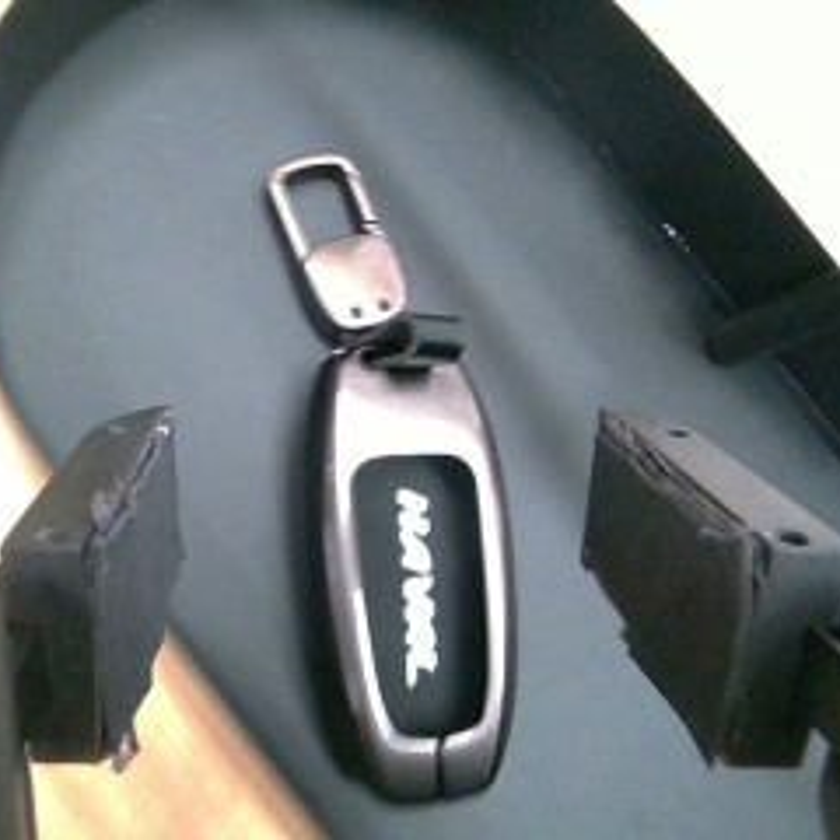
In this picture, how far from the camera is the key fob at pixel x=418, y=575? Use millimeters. 146 mm
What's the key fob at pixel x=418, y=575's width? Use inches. 1.4 in
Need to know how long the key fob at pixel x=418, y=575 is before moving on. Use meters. 0.081 m
